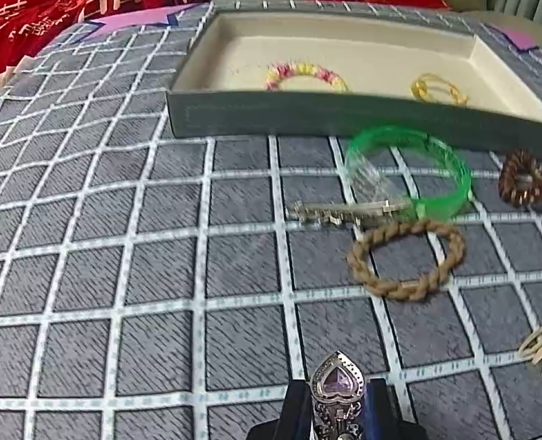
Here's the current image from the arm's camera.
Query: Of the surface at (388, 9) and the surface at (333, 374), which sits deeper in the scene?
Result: surface at (388, 9)
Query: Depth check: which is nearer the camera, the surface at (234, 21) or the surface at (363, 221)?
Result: surface at (363, 221)
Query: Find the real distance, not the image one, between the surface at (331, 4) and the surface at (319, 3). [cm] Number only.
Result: 1.7
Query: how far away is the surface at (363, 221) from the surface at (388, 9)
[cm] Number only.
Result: 47.8
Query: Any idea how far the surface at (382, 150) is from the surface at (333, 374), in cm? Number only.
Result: 16.8
